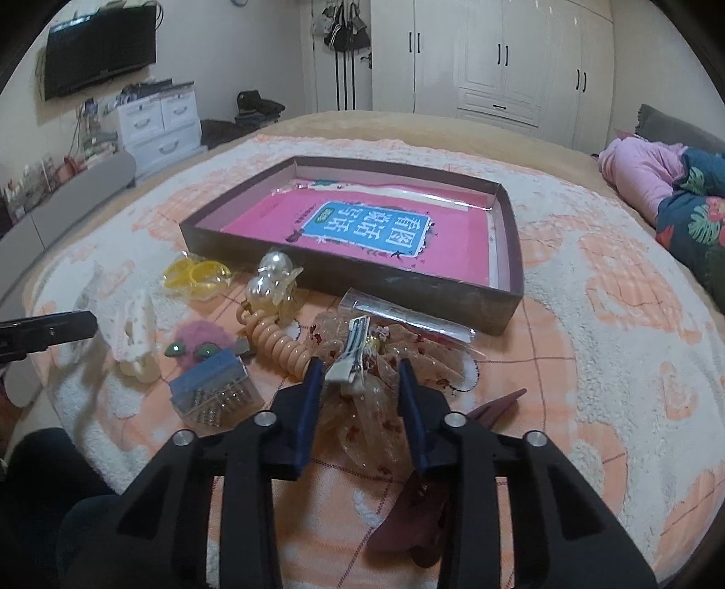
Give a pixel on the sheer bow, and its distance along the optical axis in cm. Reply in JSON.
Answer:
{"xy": [385, 357], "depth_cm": 12.7}

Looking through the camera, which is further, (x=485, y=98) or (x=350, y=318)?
(x=485, y=98)

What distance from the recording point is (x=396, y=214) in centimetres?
29.5

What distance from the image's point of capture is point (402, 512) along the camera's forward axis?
0.301 ft

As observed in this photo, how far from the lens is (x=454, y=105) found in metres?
1.988

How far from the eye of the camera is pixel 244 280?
0.215m

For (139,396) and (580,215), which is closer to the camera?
(139,396)

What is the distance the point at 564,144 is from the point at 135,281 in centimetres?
305.4

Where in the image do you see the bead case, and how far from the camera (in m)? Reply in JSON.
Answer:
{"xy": [212, 385], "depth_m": 0.114}

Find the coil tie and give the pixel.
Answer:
(278, 344)

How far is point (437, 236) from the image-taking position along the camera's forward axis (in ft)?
0.873

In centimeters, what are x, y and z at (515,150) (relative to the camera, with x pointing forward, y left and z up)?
(72.2, -51.8, 49.0)

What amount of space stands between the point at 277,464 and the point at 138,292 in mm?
190

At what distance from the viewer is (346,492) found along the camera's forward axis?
102mm

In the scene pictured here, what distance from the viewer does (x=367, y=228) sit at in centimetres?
27.1

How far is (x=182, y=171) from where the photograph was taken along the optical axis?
514 mm

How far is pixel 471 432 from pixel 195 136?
6.052 feet

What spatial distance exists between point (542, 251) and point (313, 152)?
47.7cm

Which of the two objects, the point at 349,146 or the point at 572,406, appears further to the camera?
the point at 349,146

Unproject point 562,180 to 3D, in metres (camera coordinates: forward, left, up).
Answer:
(0.503, -0.498, 0.290)

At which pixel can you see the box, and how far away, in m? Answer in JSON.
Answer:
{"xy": [507, 271], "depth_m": 0.199}

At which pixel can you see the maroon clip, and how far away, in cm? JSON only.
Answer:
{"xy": [493, 403], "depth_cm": 12.5}
